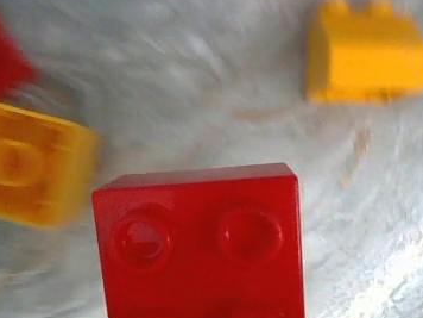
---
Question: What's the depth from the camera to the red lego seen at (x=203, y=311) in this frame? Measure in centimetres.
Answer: 6.7 centimetres

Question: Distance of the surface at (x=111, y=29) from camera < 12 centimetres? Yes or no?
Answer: No

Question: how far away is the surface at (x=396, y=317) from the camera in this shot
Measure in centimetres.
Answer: 17.7 centimetres

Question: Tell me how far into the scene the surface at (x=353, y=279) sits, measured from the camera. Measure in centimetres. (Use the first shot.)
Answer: 17.7 centimetres

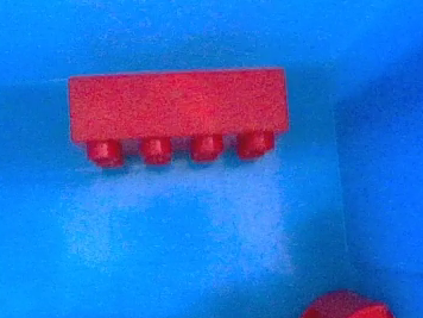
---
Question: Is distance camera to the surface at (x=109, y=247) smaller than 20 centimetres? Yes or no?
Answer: Yes

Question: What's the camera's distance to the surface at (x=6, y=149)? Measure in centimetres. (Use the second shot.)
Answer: 16.2 centimetres

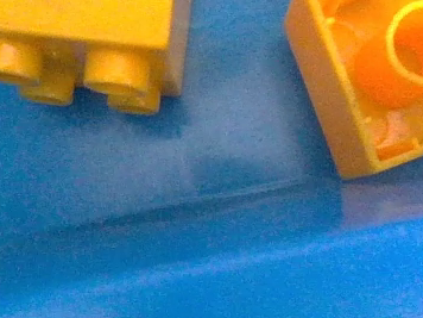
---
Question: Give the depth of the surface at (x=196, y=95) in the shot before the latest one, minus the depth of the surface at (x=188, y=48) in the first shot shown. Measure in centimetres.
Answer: -3.6 centimetres

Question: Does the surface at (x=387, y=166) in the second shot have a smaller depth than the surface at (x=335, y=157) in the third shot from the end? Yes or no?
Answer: Yes

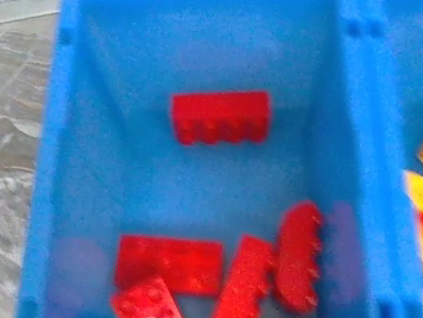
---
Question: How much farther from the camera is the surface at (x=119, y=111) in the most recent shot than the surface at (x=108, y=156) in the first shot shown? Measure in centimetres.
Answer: 13.8 centimetres

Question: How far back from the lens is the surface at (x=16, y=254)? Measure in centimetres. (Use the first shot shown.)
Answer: 17.2 centimetres

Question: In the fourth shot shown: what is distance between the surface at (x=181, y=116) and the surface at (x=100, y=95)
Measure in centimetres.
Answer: 5.4 centimetres

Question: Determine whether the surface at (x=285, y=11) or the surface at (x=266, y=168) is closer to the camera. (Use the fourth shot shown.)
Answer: The surface at (x=285, y=11)

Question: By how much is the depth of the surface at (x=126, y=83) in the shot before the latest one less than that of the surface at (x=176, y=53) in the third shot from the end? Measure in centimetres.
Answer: 8.9 centimetres

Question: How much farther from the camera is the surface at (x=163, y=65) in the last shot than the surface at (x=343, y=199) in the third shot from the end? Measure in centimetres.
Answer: 11.3 centimetres

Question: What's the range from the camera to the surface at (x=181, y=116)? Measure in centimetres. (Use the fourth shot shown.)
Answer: 30.1 centimetres

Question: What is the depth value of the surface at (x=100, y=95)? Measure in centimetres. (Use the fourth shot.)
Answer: 27.2 centimetres

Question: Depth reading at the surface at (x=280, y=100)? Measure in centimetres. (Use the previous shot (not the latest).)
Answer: 9.2 centimetres

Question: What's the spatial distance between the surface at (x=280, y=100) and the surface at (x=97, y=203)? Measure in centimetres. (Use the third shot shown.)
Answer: 4.1 centimetres

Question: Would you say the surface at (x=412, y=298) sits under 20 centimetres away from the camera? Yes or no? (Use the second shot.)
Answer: Yes

